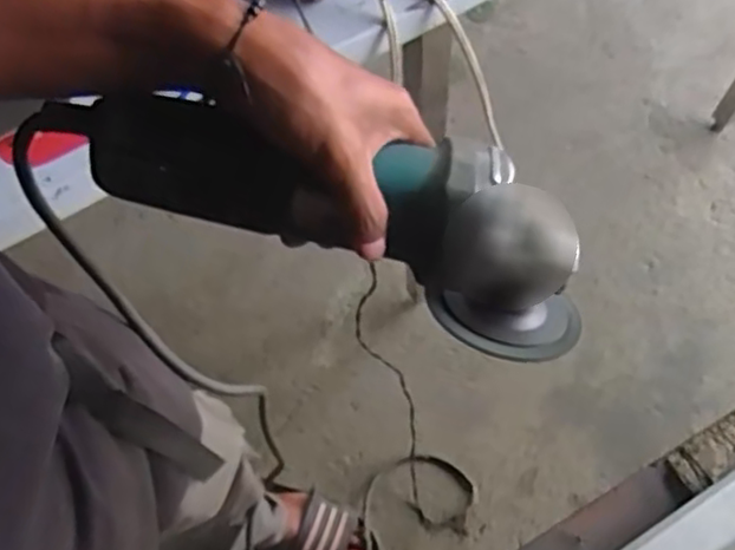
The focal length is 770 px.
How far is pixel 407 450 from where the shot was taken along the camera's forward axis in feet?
4.287

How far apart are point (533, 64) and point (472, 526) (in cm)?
96.1

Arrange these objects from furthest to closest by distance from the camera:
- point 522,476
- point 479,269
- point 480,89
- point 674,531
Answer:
point 522,476 > point 480,89 > point 674,531 > point 479,269

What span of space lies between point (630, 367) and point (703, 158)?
475mm

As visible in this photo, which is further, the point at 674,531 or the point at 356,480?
the point at 356,480

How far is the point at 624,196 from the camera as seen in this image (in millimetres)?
1477

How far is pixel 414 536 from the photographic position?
126.6cm

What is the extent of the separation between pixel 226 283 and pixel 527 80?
76.3 cm

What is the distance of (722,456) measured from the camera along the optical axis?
53.2 cm

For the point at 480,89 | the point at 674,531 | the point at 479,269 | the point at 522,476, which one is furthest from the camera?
the point at 522,476

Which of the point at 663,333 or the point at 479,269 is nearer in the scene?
the point at 479,269

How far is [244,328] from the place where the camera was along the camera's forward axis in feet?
4.589

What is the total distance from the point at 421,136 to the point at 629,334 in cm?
109.4

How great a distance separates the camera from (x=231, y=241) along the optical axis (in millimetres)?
1438

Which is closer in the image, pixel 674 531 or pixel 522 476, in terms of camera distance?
pixel 674 531

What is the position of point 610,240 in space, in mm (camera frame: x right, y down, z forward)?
(456, -66, 1439)

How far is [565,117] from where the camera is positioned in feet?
5.160

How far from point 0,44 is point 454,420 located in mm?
1084

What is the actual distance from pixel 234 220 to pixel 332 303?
0.990m

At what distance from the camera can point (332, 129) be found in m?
0.362

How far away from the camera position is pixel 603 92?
1578 millimetres

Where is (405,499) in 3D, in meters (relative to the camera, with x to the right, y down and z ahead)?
(0.064, 0.378, 1.285)

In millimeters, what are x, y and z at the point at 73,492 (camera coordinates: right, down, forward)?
(-165, 122, 429)
